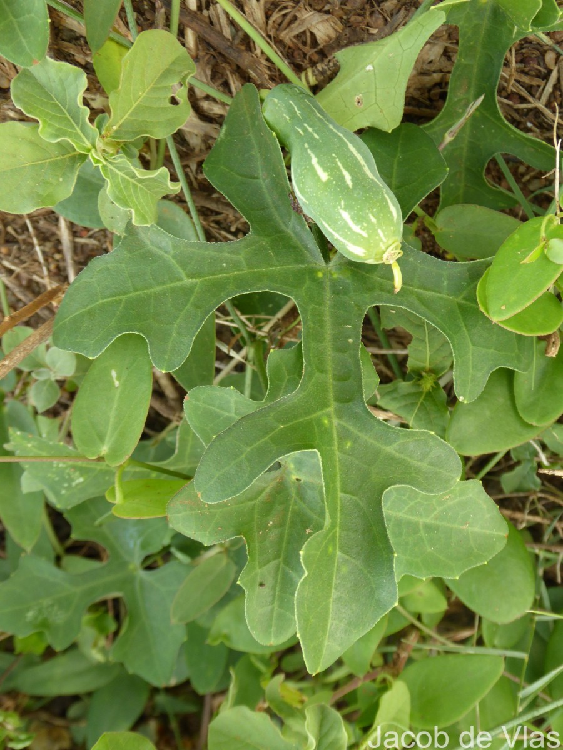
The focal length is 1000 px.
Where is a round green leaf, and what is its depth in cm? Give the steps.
Location: (114, 401)
Edges: (97, 457), (132, 334)
Span in pixels = √((132 - 97)² + (457 - 334)²) = 128 px
Real span ≈ 3.1 cm
Distance from the camera = focal length · real span / span in pixels = 1000 · 3.1 / 128 = 24.2 cm
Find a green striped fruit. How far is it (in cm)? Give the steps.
Location: (337, 179)
Edges: (277, 86), (400, 284)
Span in pixels = √((400 - 277)² + (284 - 86)²) = 233 px
Real span ≈ 4.9 cm
Distance from the camera = focal length · real span / span in pixels = 1000 · 4.9 / 233 = 21.0 cm
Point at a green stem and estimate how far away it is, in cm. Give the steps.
Location: (185, 187)
Edges: (168, 135), (203, 241)
Span in pixels = √((203 - 168)² + (241 - 135)²) = 112 px
Real span ≈ 2.7 cm
Distance from the camera = focal length · real span / span in pixels = 1000 · 2.7 / 112 = 24.1 cm
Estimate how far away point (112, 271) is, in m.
0.226
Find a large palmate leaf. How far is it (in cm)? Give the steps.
Location: (324, 382)
Edges: (207, 162), (396, 594)
Span in pixels = √((396 - 207)² + (594 - 162)²) = 472 px
Real span ≈ 10.7 cm
Distance from the camera = focal length · real span / span in pixels = 1000 · 10.7 / 472 = 22.7 cm
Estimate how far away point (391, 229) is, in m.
0.207
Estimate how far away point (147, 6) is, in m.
0.242
